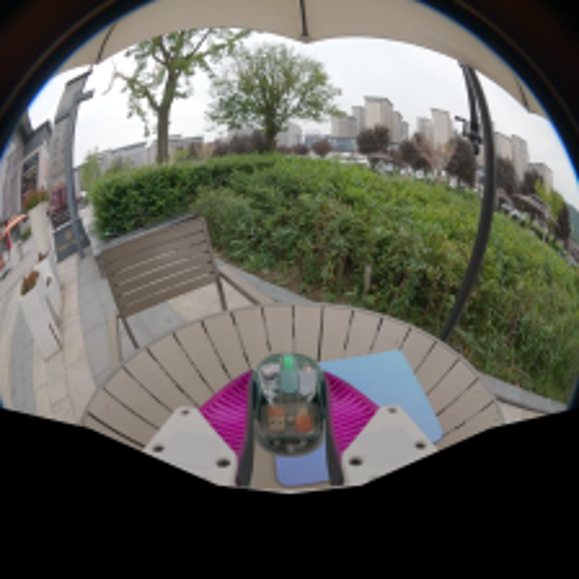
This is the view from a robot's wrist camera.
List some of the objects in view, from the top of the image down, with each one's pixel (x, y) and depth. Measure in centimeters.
brown slatted chair: [164, 262]; 81.3 cm
light blue mouse pad: [386, 378]; 35.0 cm

